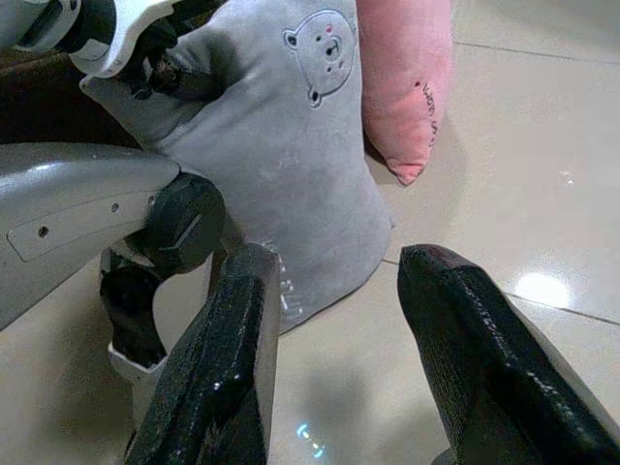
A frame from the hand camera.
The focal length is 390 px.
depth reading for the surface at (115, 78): 27.1 cm.
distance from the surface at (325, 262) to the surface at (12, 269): 31.5 cm.
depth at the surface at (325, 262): 46.8 cm.
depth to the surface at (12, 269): 20.9 cm.
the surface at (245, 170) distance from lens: 36.1 cm.
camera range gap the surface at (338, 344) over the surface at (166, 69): 22.8 cm.
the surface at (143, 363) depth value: 37.7 cm.
